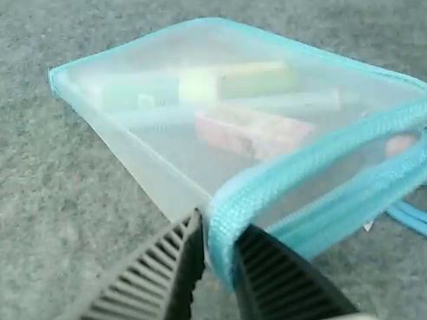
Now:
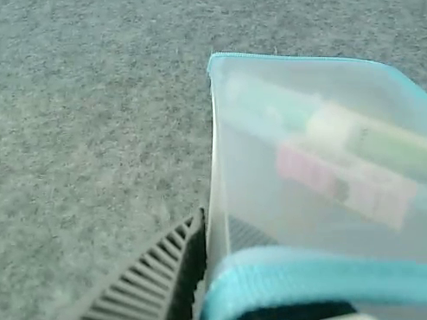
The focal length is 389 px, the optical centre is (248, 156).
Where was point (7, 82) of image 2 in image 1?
out of view
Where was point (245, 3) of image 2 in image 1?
[139, 6]
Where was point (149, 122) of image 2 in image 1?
[48, 142]
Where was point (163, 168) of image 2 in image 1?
[68, 187]
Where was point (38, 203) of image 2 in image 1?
out of view
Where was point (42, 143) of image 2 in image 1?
out of view
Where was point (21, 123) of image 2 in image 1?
out of view
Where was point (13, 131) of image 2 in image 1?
out of view
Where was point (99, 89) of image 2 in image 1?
out of view
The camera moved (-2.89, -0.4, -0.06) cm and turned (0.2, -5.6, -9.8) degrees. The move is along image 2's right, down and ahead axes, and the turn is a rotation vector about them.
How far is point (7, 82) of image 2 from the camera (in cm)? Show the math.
Same point in image 1: out of view, so can't triangulate
Estimated depth ≈ 26.0 cm
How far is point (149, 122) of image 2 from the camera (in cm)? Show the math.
Same point in image 1: (48, 142)
Lens distortion: small
With the camera's turn undone = (48, 142) rotated by (-0.2, 5.6, 9.8) degrees = (99, 115)
Parallax in x = 99 - 149 = -50 px
Pixels from centre = 99 - 248 = -149 px
Depth = (focal length × move right - pixels from centre × move ahead) / parallax = (389 × (-2.89) - (-149) × (-0.06)) / (-50) = (-1124.21 - 8.94) / (-50) = -1133.15 / (-50) = 22.7 cm
